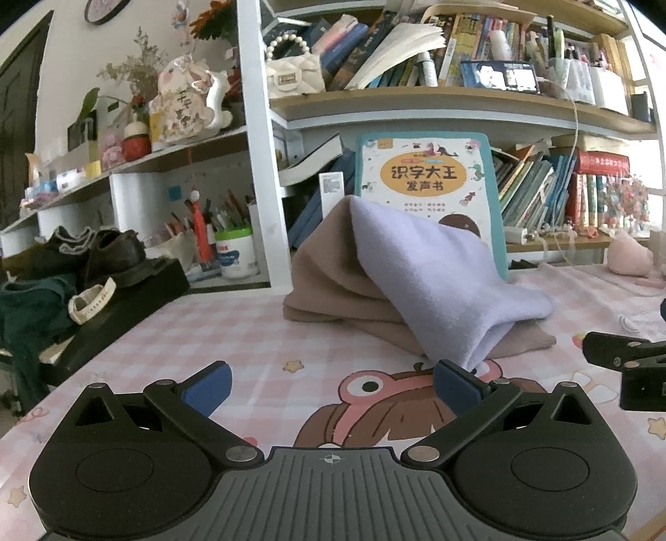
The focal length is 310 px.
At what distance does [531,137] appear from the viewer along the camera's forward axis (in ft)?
1.939

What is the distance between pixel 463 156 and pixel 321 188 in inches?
10.16

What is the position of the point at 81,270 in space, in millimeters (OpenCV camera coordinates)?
(-508, -35, 474)

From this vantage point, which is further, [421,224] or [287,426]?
[421,224]

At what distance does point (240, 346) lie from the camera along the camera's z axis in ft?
1.115

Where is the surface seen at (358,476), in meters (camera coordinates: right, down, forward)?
(0.005, 0.037, 0.053)

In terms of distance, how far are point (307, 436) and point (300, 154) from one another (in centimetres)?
70.2

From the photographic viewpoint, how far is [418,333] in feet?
0.806

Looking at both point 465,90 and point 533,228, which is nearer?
point 465,90

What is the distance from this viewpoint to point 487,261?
382mm

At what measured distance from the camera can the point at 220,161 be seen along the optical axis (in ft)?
2.553

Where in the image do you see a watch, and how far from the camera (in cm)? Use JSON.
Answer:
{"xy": [104, 291], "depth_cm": 40.2}

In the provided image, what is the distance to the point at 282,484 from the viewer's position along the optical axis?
5.0cm

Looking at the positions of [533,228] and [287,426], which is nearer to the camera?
[287,426]

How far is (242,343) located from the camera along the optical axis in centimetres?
34.8

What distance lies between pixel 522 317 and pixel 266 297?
37.6cm

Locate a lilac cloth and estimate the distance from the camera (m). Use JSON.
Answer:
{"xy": [432, 274], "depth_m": 0.260}

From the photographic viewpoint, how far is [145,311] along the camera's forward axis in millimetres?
460

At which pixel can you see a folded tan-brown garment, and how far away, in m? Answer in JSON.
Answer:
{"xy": [329, 283], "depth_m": 0.345}

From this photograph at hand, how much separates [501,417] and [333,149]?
52.7cm
